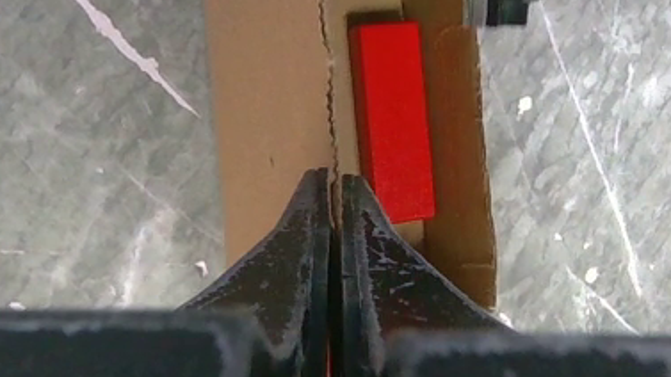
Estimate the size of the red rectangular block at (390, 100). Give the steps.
Real size ≈ 8.7 cm
Opposite edges: (383, 23), (401, 222)
Apparent size = sqrt((401 - 383)^2 + (222 - 23)^2) = 200 px
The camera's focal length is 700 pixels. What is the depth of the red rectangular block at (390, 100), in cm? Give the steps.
Depth = focal length * real size / apparent size = 700 * 8.7 / 200 = 30.4 cm
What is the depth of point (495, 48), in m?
0.335
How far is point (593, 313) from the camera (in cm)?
35.2
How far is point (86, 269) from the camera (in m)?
0.276
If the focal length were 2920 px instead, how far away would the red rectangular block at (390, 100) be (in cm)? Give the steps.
Depth = focal length * real size / apparent size = 2920 * 8.7 / 200 = 127.0 cm
